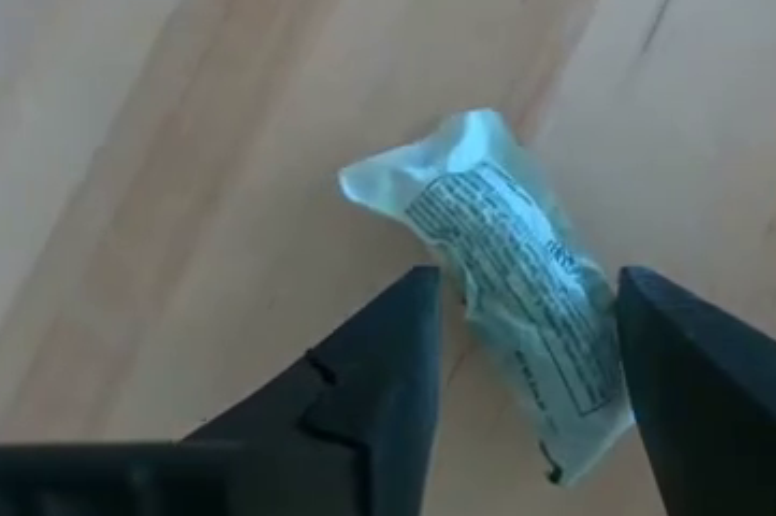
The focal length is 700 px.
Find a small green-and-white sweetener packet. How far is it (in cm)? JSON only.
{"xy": [454, 185], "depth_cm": 10.5}
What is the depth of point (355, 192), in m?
0.11
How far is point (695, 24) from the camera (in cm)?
12.1
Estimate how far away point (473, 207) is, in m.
0.10
